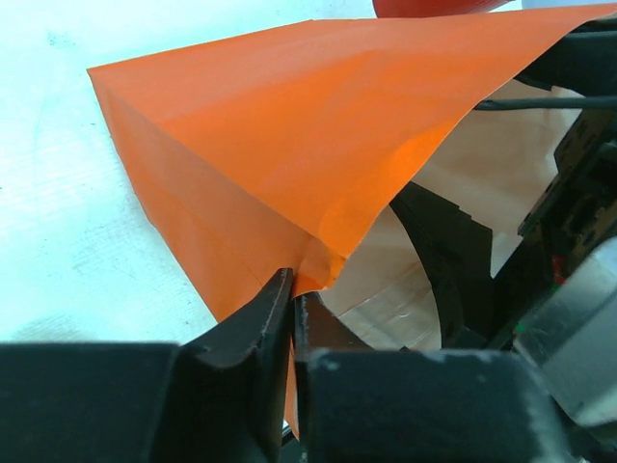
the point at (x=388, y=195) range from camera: 4.8 inches
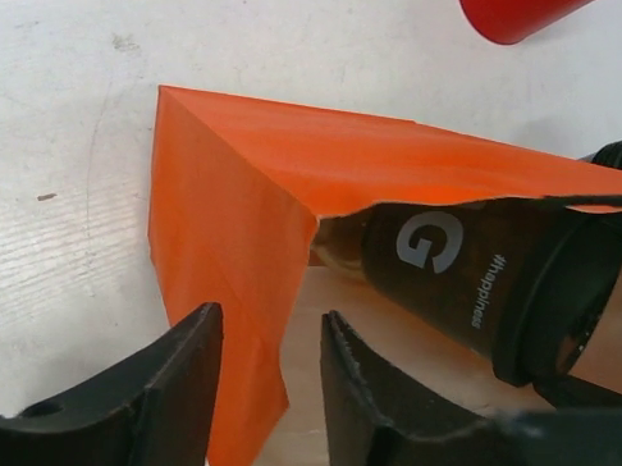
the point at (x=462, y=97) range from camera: 20.0 inches
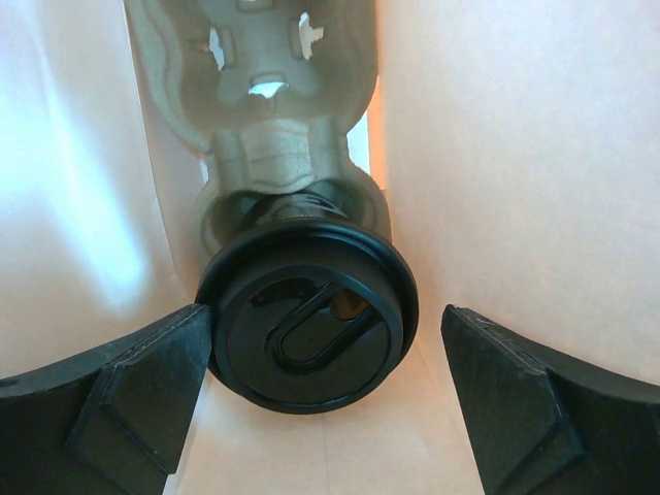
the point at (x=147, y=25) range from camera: 6.2 inches
